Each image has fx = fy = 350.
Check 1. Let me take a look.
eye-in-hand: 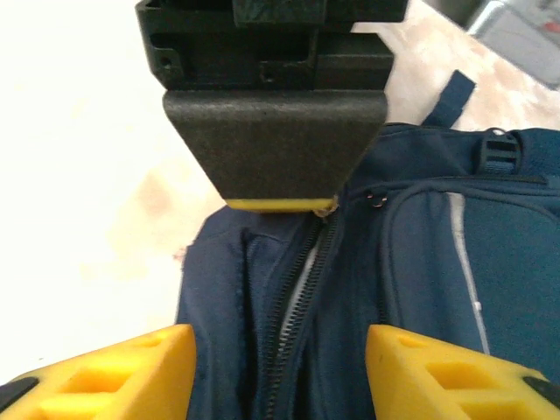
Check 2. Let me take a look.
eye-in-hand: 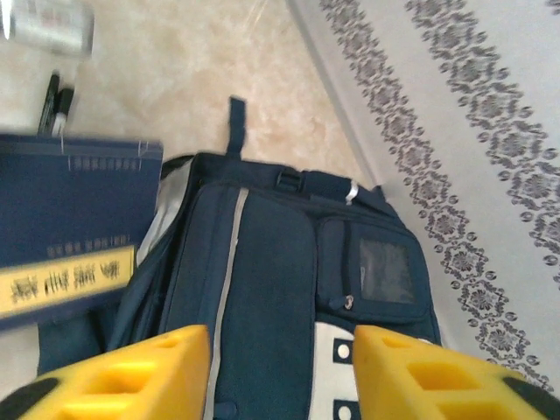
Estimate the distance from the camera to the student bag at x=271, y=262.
0.357 m

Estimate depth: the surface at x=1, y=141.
0.182 m

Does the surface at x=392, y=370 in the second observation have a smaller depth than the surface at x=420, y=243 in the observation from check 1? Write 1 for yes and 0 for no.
1

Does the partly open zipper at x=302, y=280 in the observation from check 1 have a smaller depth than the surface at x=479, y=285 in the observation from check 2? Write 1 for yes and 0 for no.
1

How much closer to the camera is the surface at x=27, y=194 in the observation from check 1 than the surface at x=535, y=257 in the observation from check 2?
0.272 m

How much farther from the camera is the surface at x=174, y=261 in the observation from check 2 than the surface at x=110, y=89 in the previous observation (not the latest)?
0.108 m

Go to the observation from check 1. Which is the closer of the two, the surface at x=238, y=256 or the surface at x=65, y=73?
the surface at x=238, y=256

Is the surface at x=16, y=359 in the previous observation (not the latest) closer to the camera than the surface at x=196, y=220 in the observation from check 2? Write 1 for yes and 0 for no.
1

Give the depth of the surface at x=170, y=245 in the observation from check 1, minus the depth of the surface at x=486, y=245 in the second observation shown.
-0.300 m

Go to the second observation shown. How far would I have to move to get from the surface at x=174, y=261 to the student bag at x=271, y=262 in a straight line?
0.099 m

